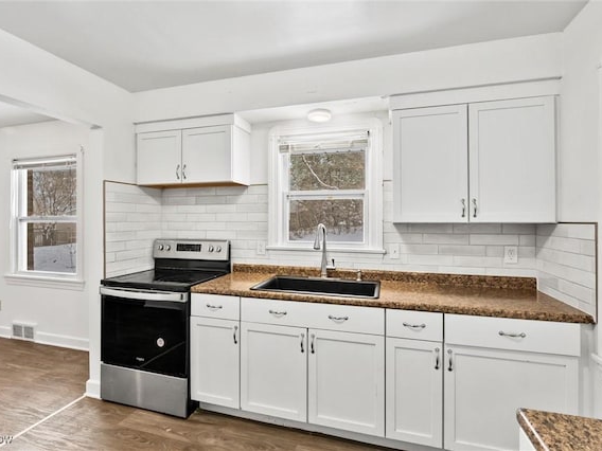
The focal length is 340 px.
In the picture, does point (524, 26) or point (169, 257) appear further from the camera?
point (169, 257)

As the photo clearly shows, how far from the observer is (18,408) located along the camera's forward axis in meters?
2.39

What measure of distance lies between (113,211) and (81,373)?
1519mm

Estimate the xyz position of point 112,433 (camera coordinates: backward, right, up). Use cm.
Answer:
(-214, -118, -131)

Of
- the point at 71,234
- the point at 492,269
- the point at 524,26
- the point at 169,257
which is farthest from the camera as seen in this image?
the point at 71,234

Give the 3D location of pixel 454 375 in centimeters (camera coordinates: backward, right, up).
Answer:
(-188, 82, -81)

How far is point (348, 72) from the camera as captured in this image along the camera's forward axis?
2.38 m

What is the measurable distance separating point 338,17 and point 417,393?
2.10 metres

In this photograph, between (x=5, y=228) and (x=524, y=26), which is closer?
(x=524, y=26)

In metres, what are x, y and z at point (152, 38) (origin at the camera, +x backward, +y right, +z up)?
(-2.05, -0.90, 1.12)

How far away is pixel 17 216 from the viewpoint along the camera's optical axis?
12.4 ft

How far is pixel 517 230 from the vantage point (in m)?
2.33

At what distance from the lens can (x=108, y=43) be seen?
2090 millimetres

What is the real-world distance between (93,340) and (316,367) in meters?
1.77

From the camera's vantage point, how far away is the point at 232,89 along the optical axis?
2.62 m

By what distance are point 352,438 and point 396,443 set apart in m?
0.26

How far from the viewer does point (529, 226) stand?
2.31 metres

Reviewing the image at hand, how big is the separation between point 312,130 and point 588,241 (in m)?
1.89

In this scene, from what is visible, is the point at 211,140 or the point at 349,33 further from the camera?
the point at 211,140

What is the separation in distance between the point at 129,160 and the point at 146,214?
48 centimetres

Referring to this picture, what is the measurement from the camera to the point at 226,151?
8.68 feet

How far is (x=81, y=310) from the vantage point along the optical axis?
3.50m

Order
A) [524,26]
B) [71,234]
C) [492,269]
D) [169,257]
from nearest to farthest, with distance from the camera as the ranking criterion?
[524,26]
[492,269]
[169,257]
[71,234]
